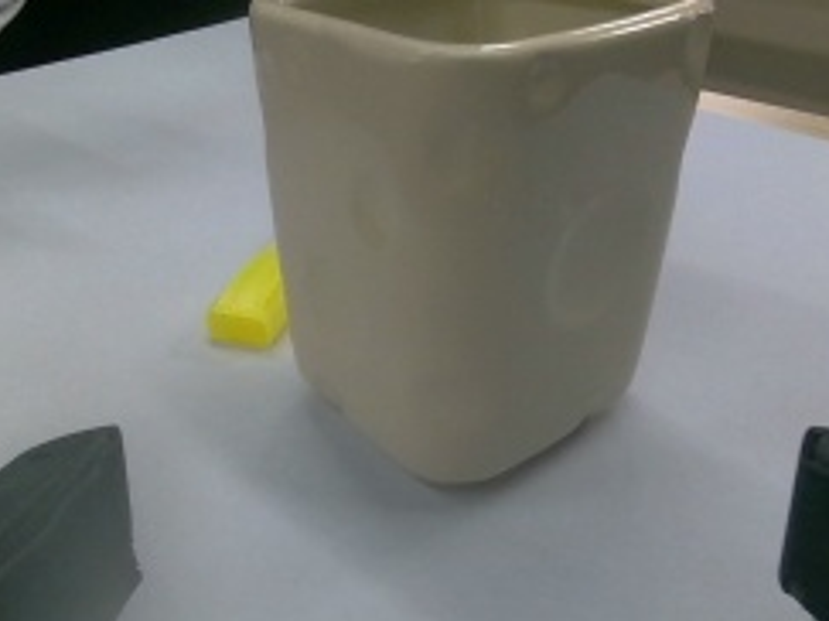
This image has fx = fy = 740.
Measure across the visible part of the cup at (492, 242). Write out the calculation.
Physical size: about 9.3 cm
Endpoints: (278, 242), (663, 242)
Size in the image = 663 - 278 = 385 px
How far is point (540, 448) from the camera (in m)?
0.189
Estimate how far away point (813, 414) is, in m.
0.210
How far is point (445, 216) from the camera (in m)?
0.138
